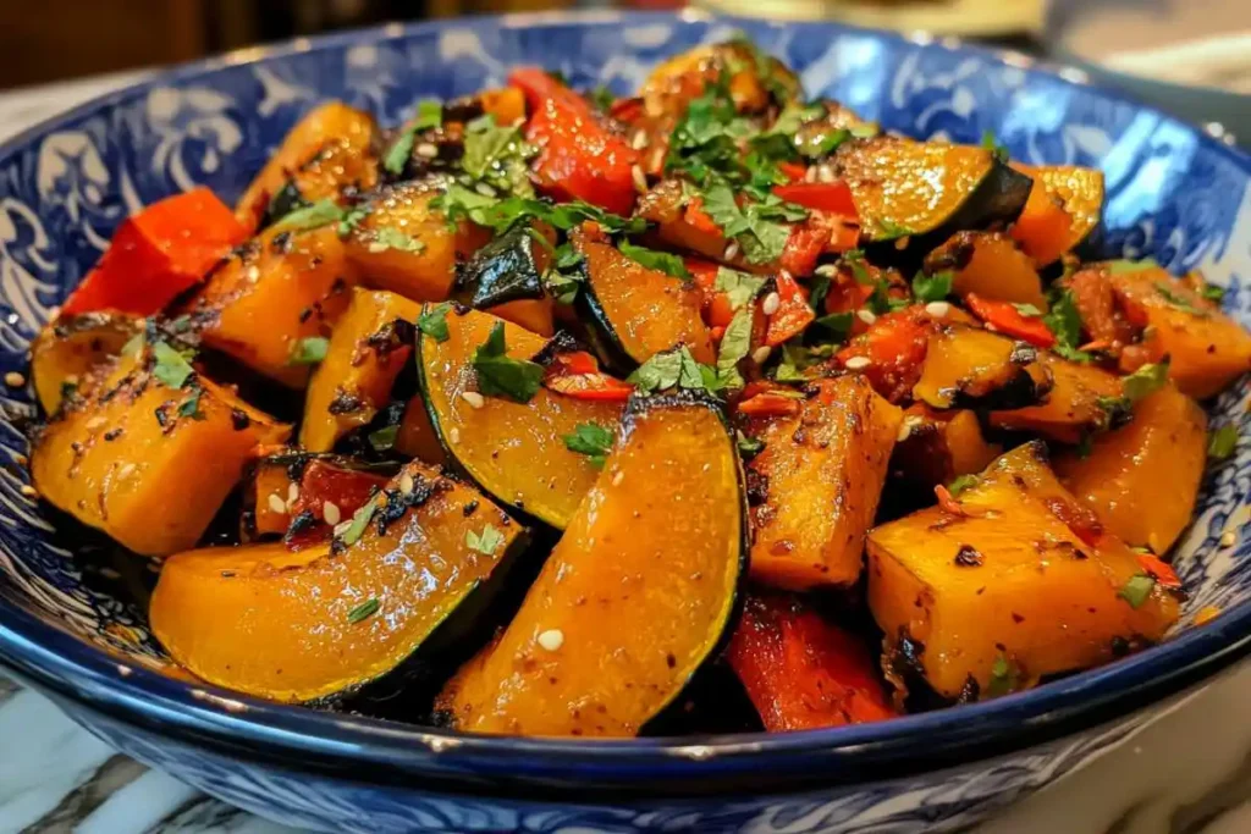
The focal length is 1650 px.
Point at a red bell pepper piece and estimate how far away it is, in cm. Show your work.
Position in the image: (159, 255)
Edge pixels: (66, 313), (229, 209)
Apparent size = √((229 - 66)² + (313 - 209)²) = 193 px
Real size ≈ 4.0 cm
Distance = focal length · real size / apparent size = 1650 · 4.0 / 193 = 34.2 cm
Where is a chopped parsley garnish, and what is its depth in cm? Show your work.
Position in the image: (505, 370)
Edge pixels: (480, 344), (532, 397)
Apparent size = √((532 - 480)² + (397 - 344)²) = 74 px
Real size ≈ 1.2 cm
Distance = focal length · real size / apparent size = 1650 · 1.2 / 74 = 26.8 cm
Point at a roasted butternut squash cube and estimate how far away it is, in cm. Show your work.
Position in the image: (1008, 583)
Edge pixels: (869, 575), (1177, 601)
Apparent size = √((1177 - 869)² + (601 - 575)²) = 309 px
Real size ≈ 4.8 cm
Distance = focal length · real size / apparent size = 1650 · 4.8 / 309 = 25.6 cm
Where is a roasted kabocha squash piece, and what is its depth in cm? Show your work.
Position in the image: (337, 594)
Edge pixels: (165, 646), (522, 534)
Apparent size = √((522 - 165)² + (646 - 534)²) = 374 px
Real size ≈ 5.9 cm
Distance = focal length · real size / apparent size = 1650 · 5.9 / 374 = 26.0 cm
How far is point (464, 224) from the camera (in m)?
0.311
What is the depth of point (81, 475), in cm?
29.7
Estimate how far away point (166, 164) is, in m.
0.400
